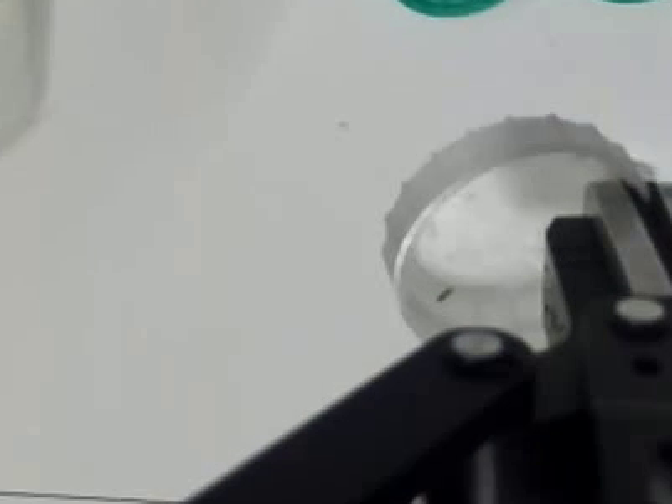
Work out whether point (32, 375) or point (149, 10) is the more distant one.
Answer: point (32, 375)
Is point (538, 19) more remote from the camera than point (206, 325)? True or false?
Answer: false
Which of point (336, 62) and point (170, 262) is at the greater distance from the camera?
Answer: point (170, 262)
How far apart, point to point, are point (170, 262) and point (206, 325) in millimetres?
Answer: 46
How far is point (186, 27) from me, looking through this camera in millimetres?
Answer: 315
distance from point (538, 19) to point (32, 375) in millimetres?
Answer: 256
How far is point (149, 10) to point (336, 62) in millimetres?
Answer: 56
